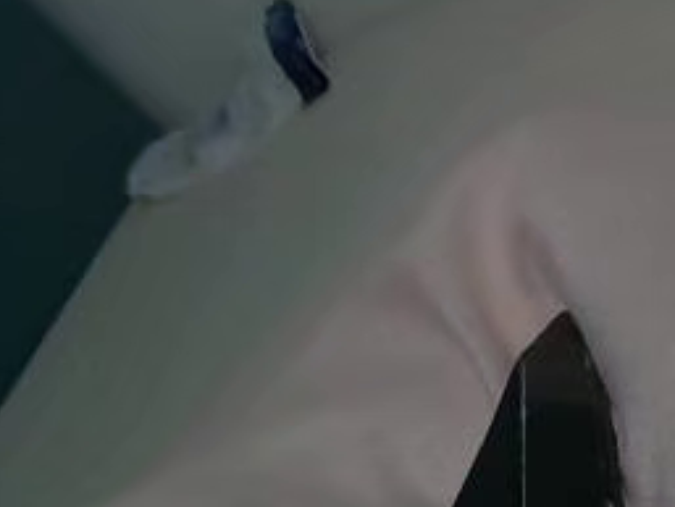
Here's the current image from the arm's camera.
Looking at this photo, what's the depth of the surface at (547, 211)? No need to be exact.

12 cm

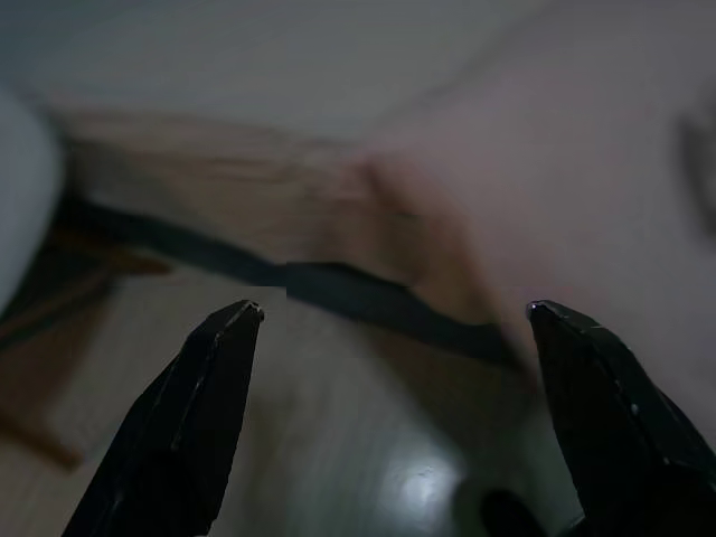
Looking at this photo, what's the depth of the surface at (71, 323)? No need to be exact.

83 cm

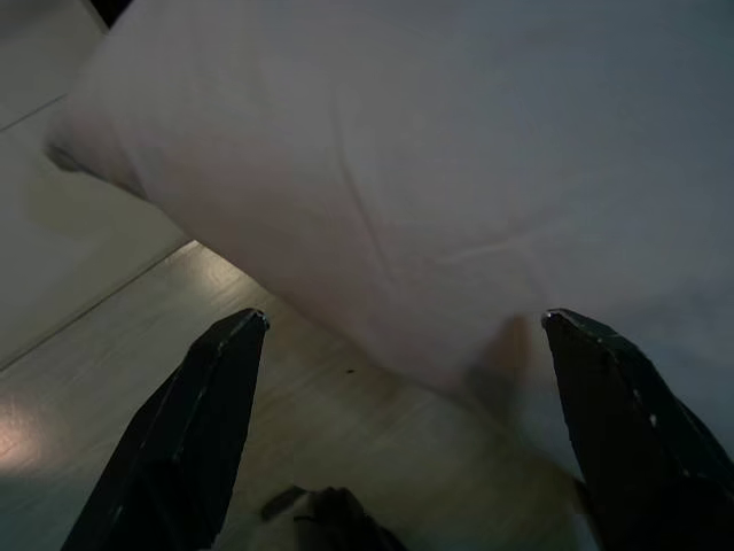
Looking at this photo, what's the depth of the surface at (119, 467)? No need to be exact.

6 cm

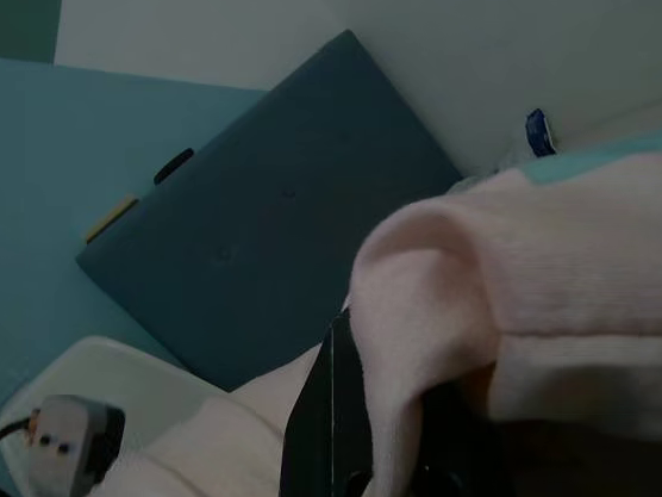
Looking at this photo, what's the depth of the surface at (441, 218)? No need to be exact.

7 cm

